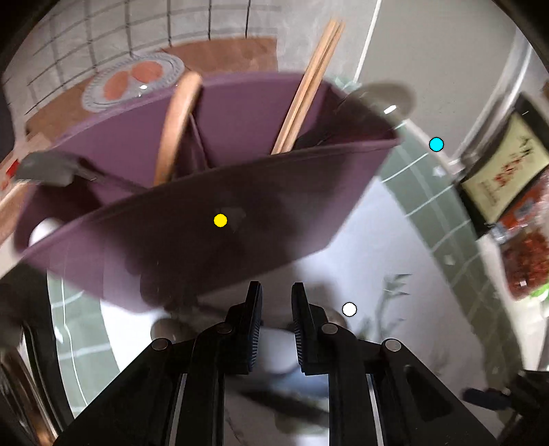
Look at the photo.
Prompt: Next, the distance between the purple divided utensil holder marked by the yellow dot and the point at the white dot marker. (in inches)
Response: Straight line: 4.8 inches.

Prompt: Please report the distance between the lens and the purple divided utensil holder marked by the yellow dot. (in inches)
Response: Somewhere near 3.0 inches.

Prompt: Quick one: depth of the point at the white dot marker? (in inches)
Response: Depth: 5.7 inches.

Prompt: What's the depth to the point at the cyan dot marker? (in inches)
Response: Approximately 7.6 inches.

